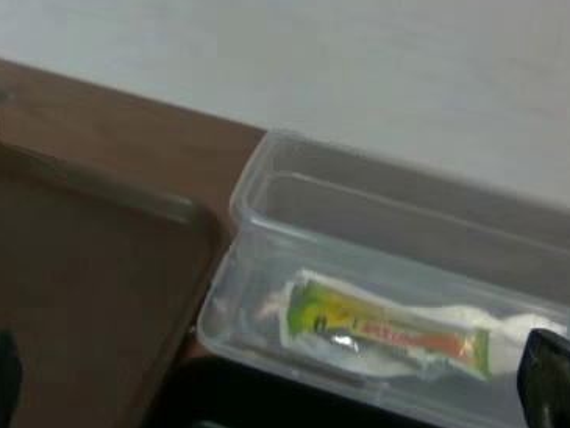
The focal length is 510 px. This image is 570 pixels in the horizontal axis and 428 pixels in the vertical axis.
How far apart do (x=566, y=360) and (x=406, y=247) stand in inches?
12.20

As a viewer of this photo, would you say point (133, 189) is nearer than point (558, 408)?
No

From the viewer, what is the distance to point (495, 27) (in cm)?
52.6

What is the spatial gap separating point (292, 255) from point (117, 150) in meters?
0.289

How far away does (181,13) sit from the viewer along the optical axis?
0.568 meters

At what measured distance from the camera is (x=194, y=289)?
0.355m

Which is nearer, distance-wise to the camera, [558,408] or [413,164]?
[558,408]

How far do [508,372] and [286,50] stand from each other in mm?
399

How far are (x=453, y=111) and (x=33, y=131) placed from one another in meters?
0.452

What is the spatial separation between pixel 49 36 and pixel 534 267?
1.933 ft

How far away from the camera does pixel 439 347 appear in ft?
1.063

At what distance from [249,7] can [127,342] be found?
0.400 meters

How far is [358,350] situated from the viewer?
12.32 inches

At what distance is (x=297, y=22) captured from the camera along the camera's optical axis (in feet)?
1.815

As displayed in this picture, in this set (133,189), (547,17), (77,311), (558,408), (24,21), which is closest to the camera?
(558,408)

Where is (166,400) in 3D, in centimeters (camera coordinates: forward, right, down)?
(27.5, -6.4, 10.0)

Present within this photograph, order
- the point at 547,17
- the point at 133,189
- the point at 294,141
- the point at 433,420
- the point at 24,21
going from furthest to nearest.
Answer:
1. the point at 24,21
2. the point at 547,17
3. the point at 133,189
4. the point at 294,141
5. the point at 433,420

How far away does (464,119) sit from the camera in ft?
1.895

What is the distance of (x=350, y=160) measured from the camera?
36.6 cm

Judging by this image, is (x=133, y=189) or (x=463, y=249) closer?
(x=463, y=249)

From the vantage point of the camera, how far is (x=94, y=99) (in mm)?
588

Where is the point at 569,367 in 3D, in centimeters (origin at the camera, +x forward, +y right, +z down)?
(8.2, 4.4, 2.4)

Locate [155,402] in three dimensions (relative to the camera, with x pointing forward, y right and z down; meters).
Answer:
(0.273, -0.070, 0.100)
